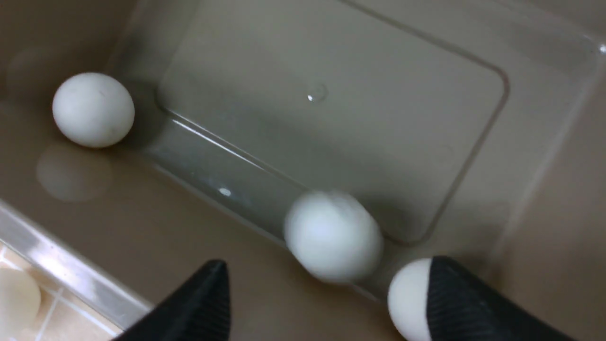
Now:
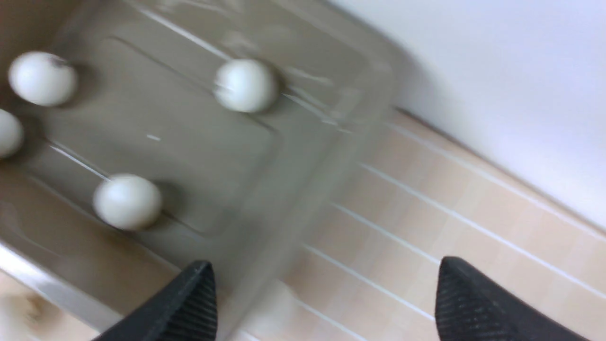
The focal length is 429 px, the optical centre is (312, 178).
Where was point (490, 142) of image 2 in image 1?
out of view
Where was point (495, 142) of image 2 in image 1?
out of view
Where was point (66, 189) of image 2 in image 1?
[200, 180]
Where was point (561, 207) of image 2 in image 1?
out of view
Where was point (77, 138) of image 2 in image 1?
[207, 107]
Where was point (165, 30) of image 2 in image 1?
out of view
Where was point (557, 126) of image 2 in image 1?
out of view
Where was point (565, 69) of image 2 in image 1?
out of view
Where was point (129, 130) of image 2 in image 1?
[277, 90]
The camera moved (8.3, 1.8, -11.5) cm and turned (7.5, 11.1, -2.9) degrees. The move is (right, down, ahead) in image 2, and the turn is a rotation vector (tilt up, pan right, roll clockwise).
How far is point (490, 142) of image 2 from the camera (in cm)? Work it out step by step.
Match in image 1: out of view, so can't triangulate
Depth ≈ 30.8 cm
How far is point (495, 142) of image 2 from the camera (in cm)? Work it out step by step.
Match in image 1: out of view, so can't triangulate
Depth ≈ 30.1 cm
